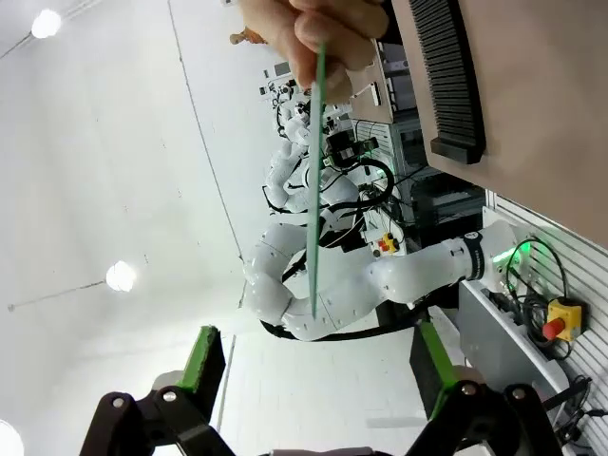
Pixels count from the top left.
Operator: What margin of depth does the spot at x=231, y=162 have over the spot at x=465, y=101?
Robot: ~4.20 m
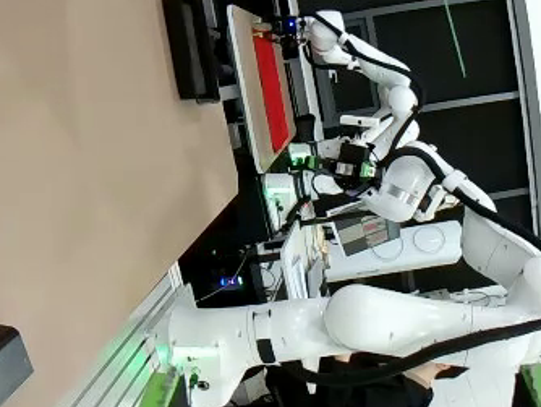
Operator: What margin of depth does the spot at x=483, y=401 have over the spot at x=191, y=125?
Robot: ~2.82 m
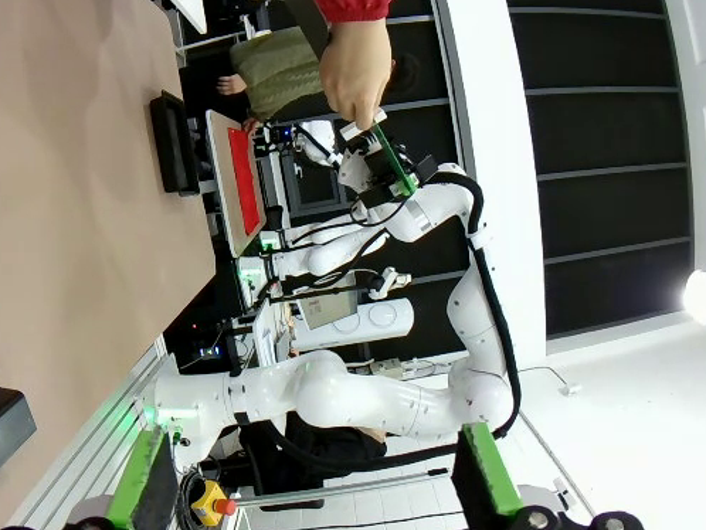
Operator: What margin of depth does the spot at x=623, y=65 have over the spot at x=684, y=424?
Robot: ~1.15 m
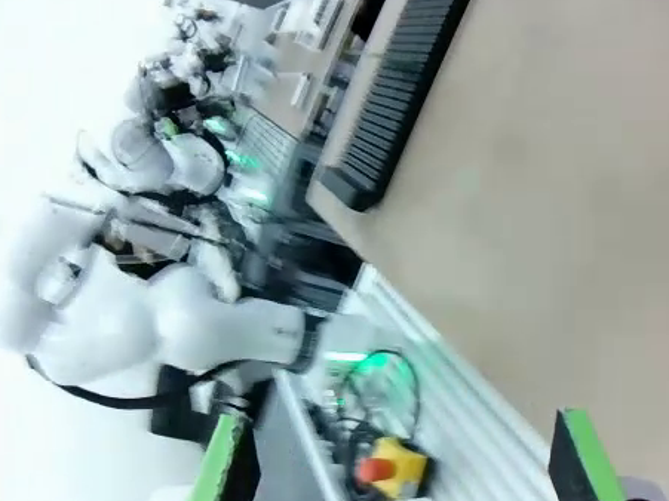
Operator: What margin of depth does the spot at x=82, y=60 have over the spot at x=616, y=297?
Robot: ~3.86 m
